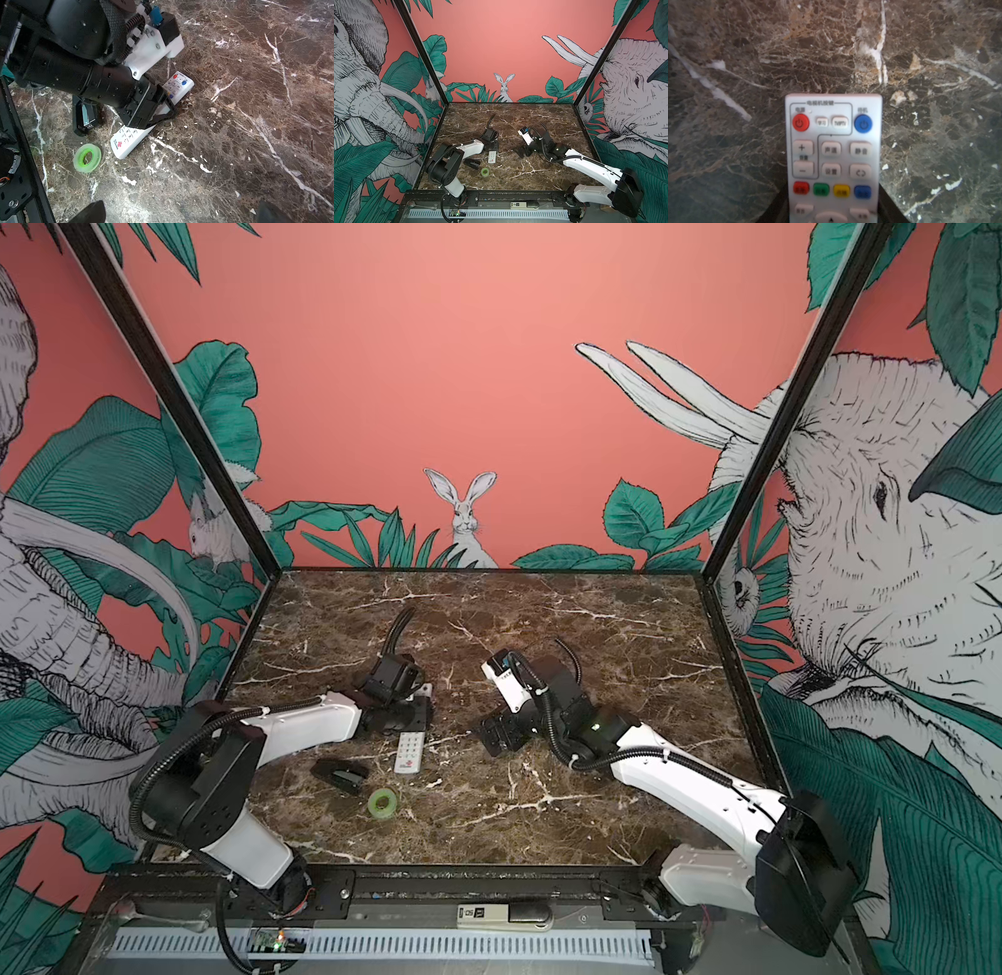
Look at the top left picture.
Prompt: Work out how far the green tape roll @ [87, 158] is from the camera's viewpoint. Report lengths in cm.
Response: 31.3 cm

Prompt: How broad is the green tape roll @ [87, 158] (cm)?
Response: 5.3 cm

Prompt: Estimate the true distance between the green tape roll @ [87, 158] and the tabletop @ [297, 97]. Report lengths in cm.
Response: 40.6 cm

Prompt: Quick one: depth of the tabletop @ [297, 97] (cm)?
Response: 27.6 cm

